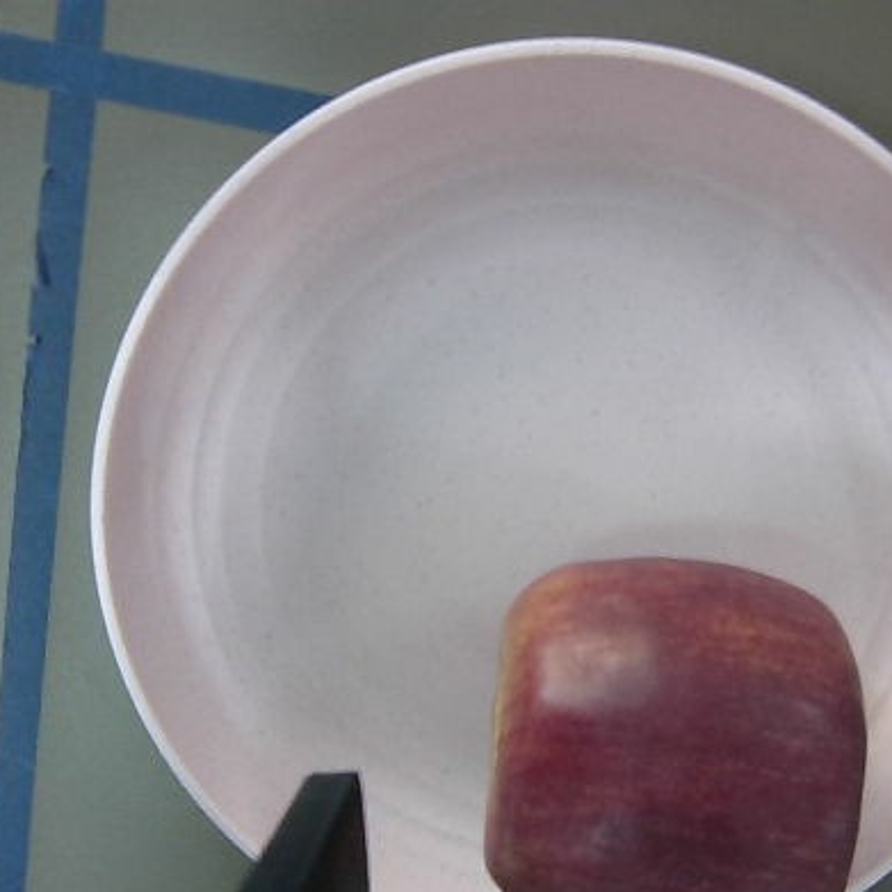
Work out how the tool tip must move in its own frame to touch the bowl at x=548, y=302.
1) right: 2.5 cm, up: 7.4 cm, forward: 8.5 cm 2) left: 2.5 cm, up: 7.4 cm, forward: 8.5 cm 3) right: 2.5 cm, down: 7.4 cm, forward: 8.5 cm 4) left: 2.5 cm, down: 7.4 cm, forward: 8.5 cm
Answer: 2) left: 2.5 cm, up: 7.4 cm, forward: 8.5 cm
